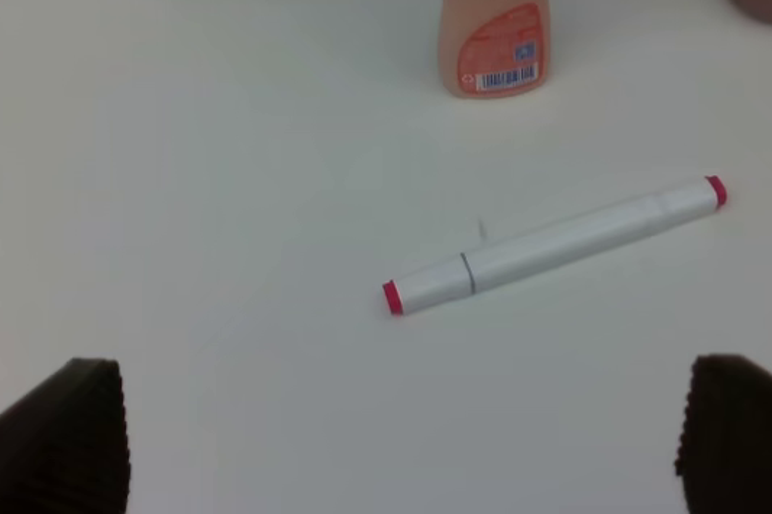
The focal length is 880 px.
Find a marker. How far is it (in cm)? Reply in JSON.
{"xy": [554, 245], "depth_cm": 38.3}
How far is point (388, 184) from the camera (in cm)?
42.2
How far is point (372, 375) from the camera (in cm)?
36.8
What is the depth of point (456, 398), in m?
0.359
